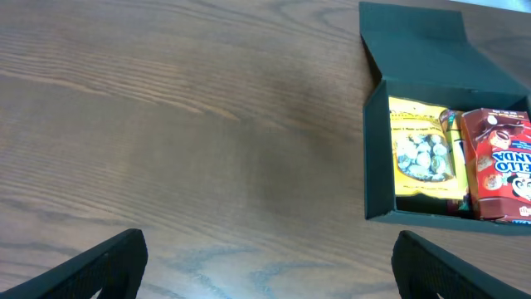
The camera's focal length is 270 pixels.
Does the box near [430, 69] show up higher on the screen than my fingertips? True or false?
True.
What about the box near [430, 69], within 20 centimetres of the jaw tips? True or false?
False.
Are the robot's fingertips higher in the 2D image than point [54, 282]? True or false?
True.
